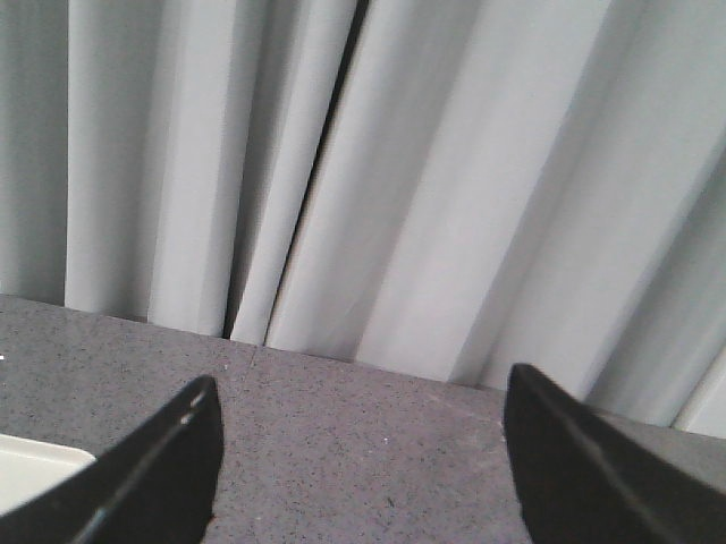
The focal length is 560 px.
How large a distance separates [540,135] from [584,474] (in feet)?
1.710

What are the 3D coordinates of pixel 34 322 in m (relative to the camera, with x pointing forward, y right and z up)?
(0.625, -0.360, -0.070)

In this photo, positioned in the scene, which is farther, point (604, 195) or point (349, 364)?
point (349, 364)

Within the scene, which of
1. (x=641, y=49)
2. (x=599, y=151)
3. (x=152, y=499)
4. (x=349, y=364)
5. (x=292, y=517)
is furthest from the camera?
(x=349, y=364)

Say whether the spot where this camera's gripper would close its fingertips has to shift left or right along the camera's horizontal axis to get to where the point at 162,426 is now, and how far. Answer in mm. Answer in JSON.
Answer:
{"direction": "left", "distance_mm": 34}

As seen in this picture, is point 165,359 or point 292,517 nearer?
point 292,517

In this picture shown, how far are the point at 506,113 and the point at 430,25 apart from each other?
0.114 metres

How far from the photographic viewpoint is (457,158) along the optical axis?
594mm

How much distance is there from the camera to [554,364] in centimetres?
70.8

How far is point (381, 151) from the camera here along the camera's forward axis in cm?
58.4

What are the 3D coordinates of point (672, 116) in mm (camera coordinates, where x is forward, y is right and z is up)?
(568, 315, 144)

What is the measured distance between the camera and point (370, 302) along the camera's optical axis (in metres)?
0.693

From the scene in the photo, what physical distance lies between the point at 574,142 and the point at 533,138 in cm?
5.1

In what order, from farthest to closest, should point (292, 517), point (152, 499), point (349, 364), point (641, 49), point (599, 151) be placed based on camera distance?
point (349, 364) → point (599, 151) → point (641, 49) → point (292, 517) → point (152, 499)

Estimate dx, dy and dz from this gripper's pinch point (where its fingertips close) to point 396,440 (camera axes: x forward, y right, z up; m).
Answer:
(0.480, 0.036, -0.161)

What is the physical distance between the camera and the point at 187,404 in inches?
3.83

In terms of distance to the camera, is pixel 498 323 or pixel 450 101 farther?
pixel 498 323

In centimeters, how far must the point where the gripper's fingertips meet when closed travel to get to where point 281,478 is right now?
44.6

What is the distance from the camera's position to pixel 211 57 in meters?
0.524

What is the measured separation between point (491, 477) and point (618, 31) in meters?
0.455

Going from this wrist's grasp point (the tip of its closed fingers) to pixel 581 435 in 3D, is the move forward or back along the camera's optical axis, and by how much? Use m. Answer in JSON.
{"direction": "back", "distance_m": 0.033}

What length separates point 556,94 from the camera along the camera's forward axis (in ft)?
1.762

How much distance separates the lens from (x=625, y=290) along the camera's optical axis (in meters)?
0.646

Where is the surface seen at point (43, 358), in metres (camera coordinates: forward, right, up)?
(0.581, -0.326, -0.103)

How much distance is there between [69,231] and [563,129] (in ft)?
1.743

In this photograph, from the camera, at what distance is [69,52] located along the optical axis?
1.702 feet

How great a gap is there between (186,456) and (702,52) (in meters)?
0.617
